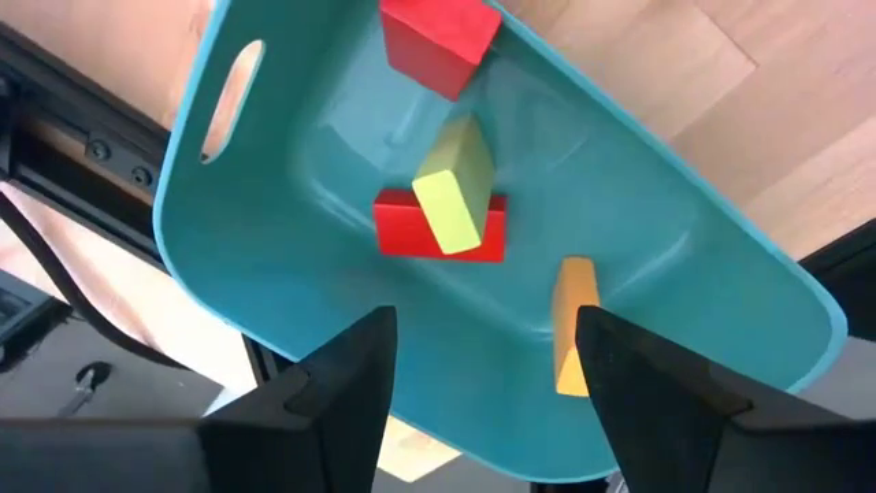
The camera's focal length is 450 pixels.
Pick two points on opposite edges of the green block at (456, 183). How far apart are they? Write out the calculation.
Actual size ≈ 4.2 cm
Opposite edges: (438, 139), (481, 240)
Apparent size = √((481 − 438)² + (240 − 139)²) = 110 px
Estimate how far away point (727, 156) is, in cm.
18.5
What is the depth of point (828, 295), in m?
0.125
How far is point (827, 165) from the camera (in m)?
0.180
